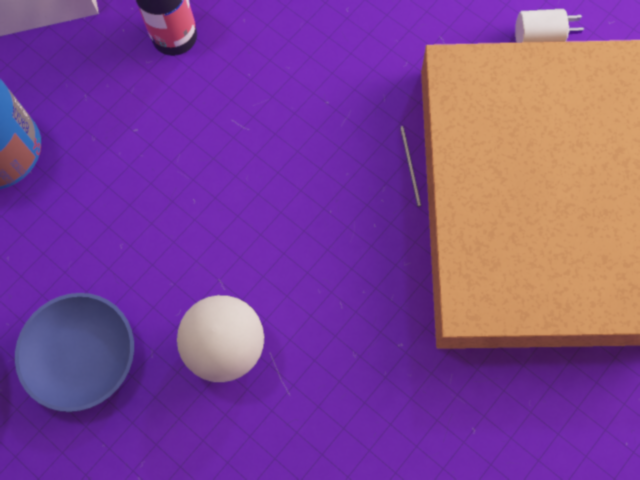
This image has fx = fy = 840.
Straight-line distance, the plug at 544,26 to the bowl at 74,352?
48.7 centimeters
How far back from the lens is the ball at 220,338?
61.9 centimeters
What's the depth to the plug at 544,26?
73.4 centimeters
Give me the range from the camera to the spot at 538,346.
67.4 centimeters
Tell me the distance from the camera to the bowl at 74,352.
68.2 centimeters
